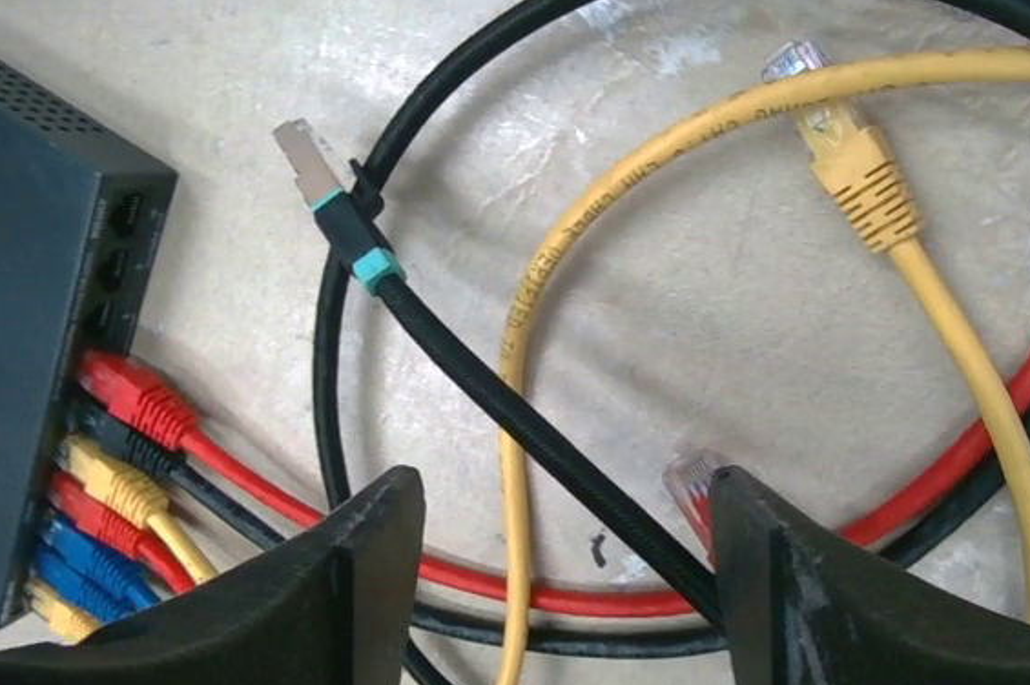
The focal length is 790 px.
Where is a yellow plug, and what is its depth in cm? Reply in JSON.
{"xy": [117, 483], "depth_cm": 22.3}
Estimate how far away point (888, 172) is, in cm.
14.6
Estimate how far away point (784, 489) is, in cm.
18.1
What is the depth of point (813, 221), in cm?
16.4
